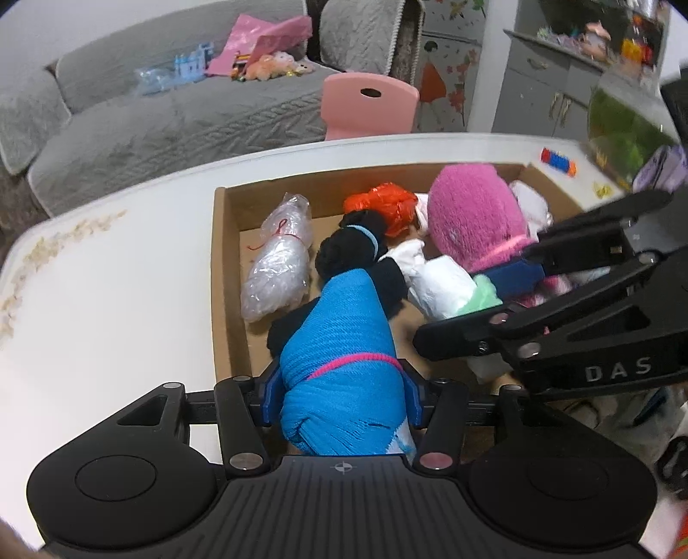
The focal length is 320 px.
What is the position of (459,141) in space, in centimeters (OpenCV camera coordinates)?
(17.6, -22.7, 42.2)

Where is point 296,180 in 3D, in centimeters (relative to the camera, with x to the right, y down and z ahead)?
(-3.7, -8.9, 24.2)

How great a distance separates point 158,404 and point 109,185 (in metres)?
1.013

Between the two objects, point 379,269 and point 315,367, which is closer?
point 315,367

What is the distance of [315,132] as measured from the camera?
36.86 inches

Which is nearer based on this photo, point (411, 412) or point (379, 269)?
point (411, 412)

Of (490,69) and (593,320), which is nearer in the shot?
(593,320)

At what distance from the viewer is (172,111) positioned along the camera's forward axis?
765 mm

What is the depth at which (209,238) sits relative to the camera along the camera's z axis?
26.1 centimetres

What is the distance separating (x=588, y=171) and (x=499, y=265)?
0.497 meters

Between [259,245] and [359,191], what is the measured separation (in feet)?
0.312

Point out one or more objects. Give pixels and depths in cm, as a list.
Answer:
- blue sock roll (339, 365): 11.3 cm
- white table (107, 292): 21.7 cm
- cardboard box (223, 266): 17.2 cm
- white sock roll (442, 286): 14.7 cm
- black sock roll (352, 253): 19.6 cm

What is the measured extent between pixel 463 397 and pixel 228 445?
0.230 ft

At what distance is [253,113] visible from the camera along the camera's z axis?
2.663ft

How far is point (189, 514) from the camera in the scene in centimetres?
4.0

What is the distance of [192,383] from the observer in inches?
6.93

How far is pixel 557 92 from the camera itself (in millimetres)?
832

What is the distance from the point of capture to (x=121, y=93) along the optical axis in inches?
35.54
